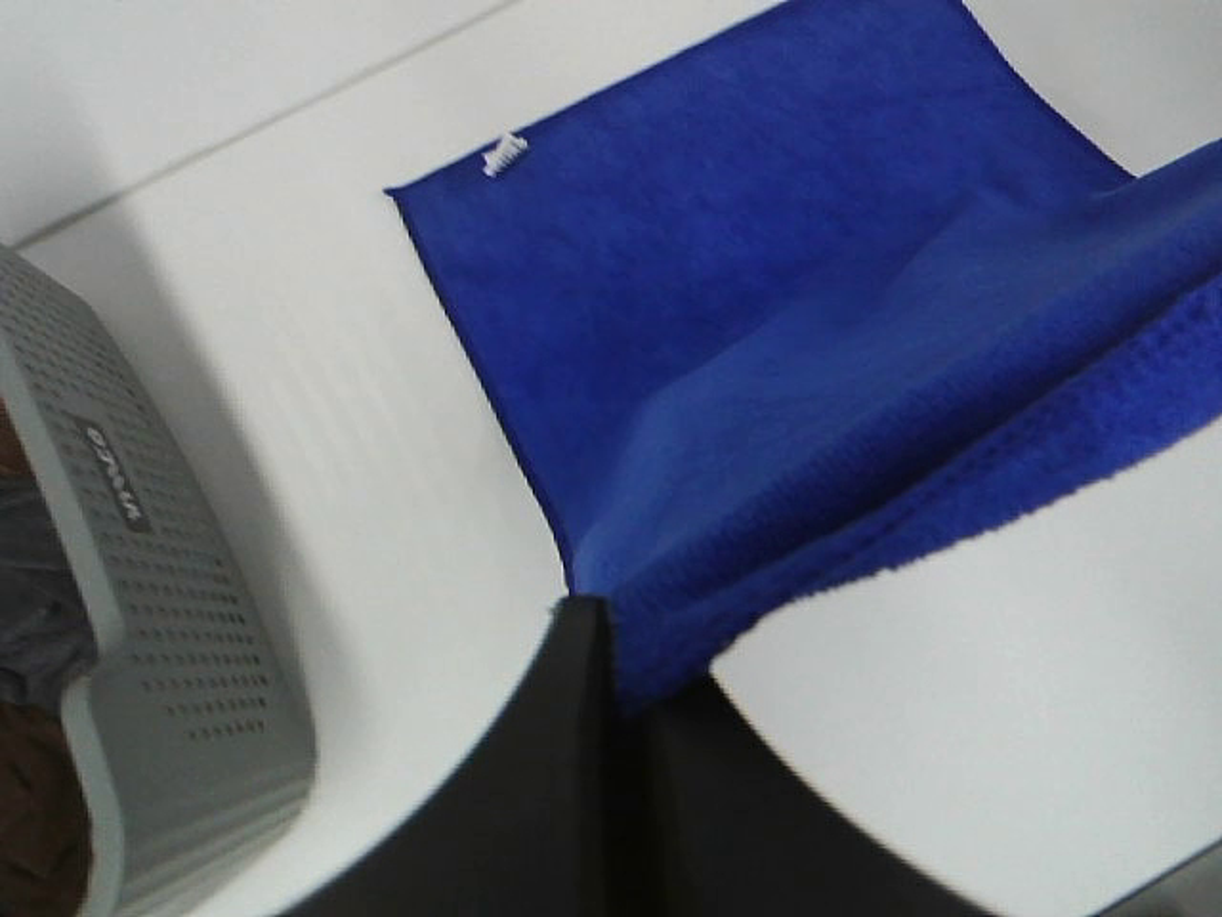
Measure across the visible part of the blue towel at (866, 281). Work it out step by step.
Real size ≈ 35.2 cm
Edges: (515, 448), (1115, 164)
Size in the image = √((1115 − 515)² + (448 − 164)²) = 664 px
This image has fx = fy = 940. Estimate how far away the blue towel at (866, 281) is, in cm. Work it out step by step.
Depth = focal length × real size / size in the image = 940 × 35.2 / 664 = 49.8 cm
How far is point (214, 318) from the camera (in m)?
0.532
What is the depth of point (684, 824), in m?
0.070
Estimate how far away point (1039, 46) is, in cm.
53.0
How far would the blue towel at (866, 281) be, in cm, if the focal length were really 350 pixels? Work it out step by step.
Depth = focal length × real size / size in the image = 350 × 35.2 / 664 = 18.6 cm
